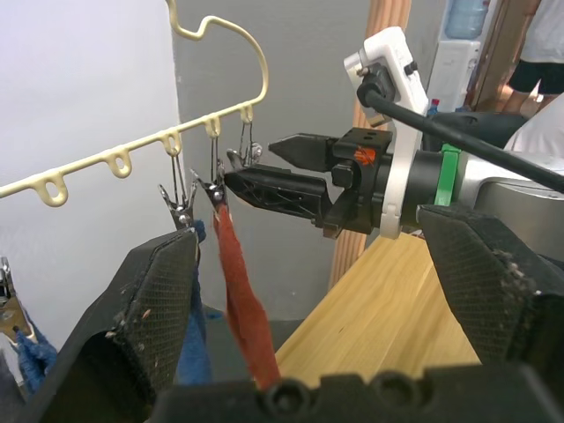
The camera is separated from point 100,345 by 6 centimeters.
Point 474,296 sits 8 centimeters from the camera.
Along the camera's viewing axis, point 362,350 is 39 centimeters out.
